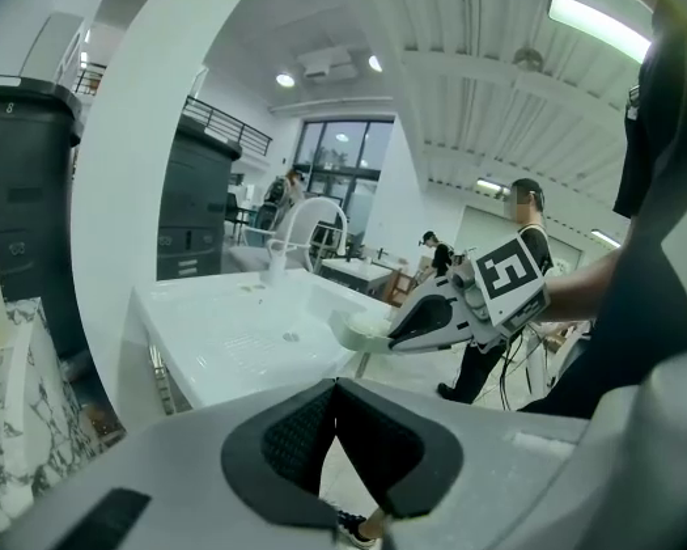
the point at (x=361, y=100) camera depth	4.33 m
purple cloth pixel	not in this picture
d(the faucet at pixel (x=276, y=265), the point at (x=220, y=111))	6.76 m
depth of the point at (x=456, y=240)	4.48 m
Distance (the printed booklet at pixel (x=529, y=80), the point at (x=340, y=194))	not found
